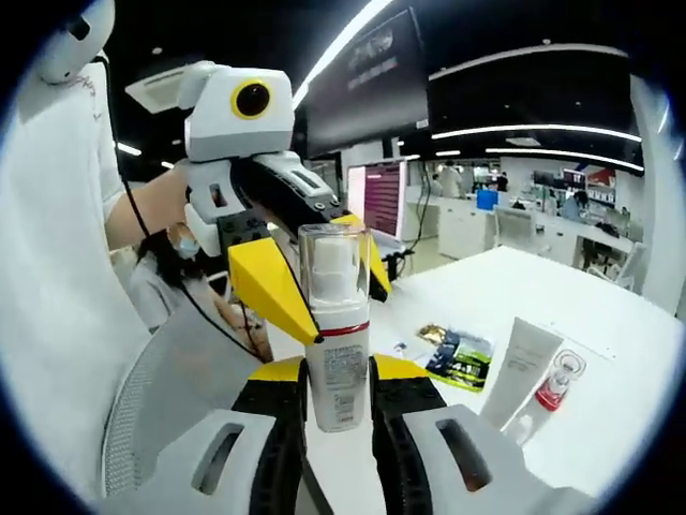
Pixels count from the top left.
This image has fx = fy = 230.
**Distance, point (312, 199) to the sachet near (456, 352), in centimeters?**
41cm.

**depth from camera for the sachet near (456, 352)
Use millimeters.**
374mm.

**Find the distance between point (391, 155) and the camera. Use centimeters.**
66cm.

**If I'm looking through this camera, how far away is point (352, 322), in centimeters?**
9cm.

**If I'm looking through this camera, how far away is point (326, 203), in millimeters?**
131mm.

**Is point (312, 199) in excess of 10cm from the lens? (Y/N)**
Y.

